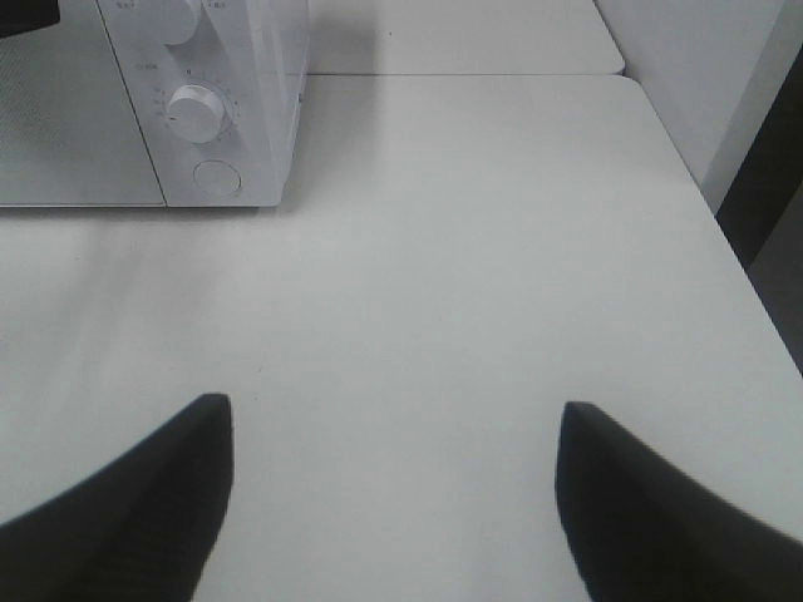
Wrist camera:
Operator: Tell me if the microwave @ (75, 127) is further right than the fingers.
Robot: Nope.
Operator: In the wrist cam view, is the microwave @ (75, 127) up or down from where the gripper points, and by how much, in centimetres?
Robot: up by 1.1
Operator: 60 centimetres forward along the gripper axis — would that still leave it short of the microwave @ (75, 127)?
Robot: Nope.
